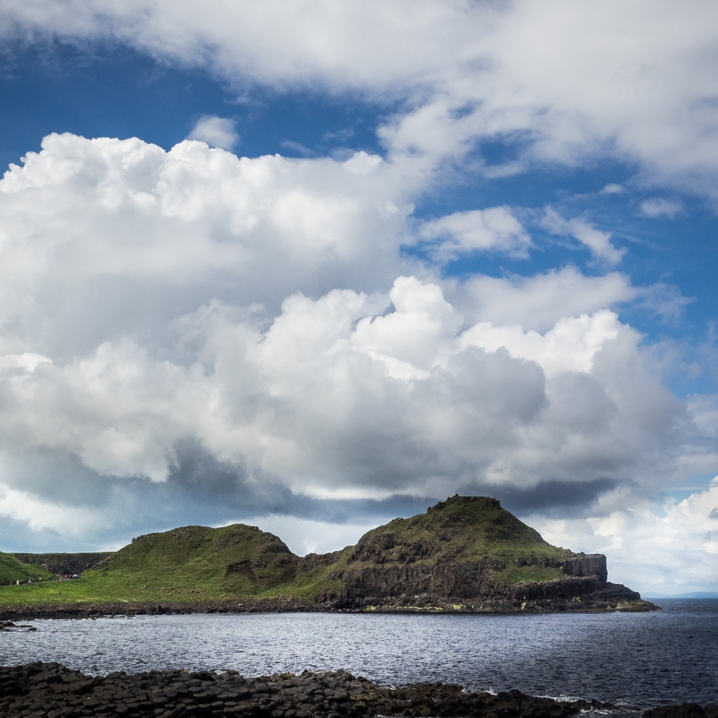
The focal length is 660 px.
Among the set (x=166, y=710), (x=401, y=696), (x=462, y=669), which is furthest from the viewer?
(x=462, y=669)

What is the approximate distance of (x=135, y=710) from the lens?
158ft

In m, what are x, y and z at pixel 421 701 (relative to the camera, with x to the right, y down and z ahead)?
(4.92, 27.27, 52.16)

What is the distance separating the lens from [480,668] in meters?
79.8

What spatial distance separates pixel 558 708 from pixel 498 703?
462cm

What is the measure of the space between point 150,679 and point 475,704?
28654 mm

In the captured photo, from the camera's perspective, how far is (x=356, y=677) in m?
65.8

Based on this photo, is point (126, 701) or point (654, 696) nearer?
point (126, 701)

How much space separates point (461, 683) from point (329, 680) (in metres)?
15.2

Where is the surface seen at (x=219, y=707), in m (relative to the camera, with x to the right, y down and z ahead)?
(-10.60, 26.66, 50.08)

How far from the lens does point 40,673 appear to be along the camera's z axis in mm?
62041

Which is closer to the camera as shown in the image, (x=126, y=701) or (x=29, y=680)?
(x=126, y=701)

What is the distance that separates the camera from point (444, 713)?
50.2 m

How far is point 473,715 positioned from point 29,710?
32322mm

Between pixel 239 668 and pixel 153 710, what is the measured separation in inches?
1257

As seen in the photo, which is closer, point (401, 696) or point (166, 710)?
point (166, 710)

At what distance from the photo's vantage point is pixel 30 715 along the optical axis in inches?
1784

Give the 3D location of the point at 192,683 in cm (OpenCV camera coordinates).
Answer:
(-1415, 2777, 5598)

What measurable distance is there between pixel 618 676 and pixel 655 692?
1133 cm

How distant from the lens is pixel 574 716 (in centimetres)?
5045

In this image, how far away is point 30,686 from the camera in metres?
56.7

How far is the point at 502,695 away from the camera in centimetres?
5459

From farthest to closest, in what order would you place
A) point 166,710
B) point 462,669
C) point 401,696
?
1. point 462,669
2. point 401,696
3. point 166,710
